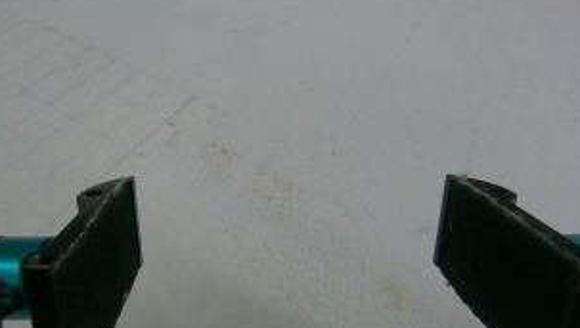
What's the 3D distance the point at <133, 321> to the point at <477, 194>? Reply in plain English. Answer: ~4.4 inches
How far is the point at <441, 169> from where the picture was taken? Reply in plain English. Answer: I'd estimate 7.7 inches.
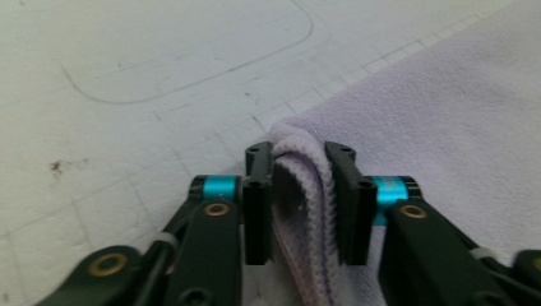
What's the 3D distance the point at <364, 46> to the point at <286, 45>? Reply in plain English. Answer: ~2.1 inches
How far is the point at <240, 157> from where the picture was taken? Reply in plain English. Answer: I'd estimate 4.7 inches.
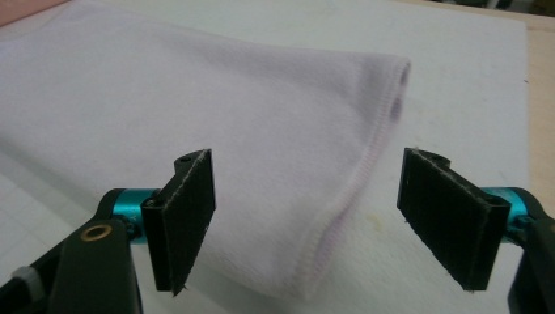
What's the 3D distance the point at <380, 152> to the point at <300, 288>? Reply in plain English. Answer: ~4.0 inches
How far is the point at <131, 166> from where the picture was taken? Reply in plain English. Answer: I'd estimate 7.4 inches.
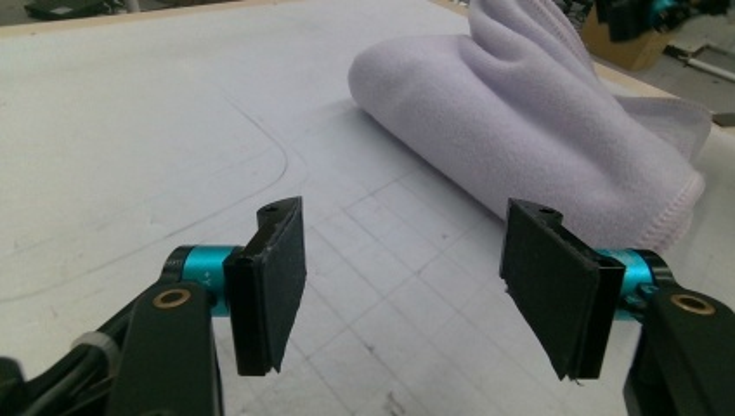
What's the 3D distance the point at <555, 35> to the point at <9, 160>? Reply in plain English. Answer: ~11.3 inches
How far is the point at <387, 299> from where the picture was taken? Reply in plain English. Answer: I'd estimate 6.1 inches.
